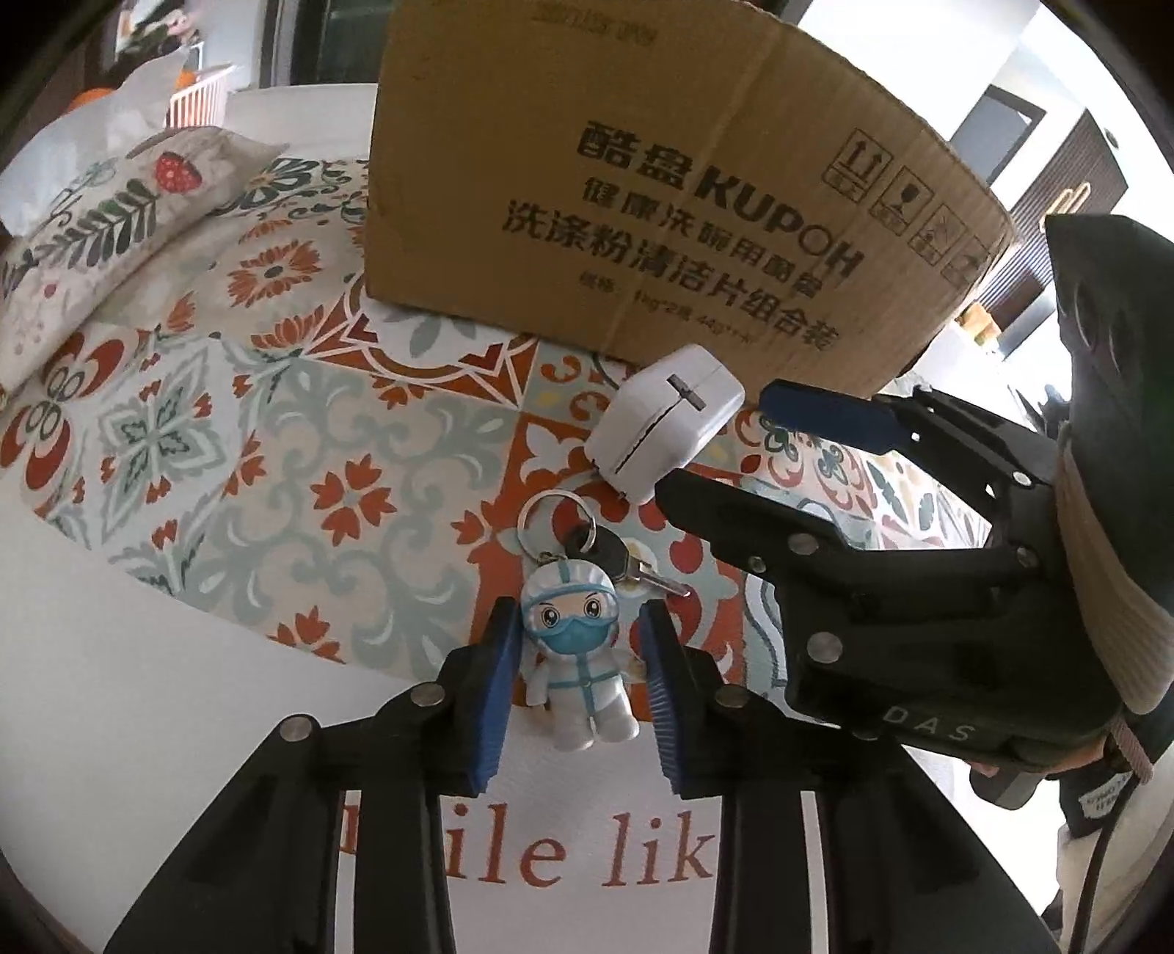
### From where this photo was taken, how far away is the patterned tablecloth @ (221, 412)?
124 millimeters.

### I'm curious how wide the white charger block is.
30 millimeters.

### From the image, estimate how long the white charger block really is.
56 millimeters.

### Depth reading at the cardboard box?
118 millimeters.

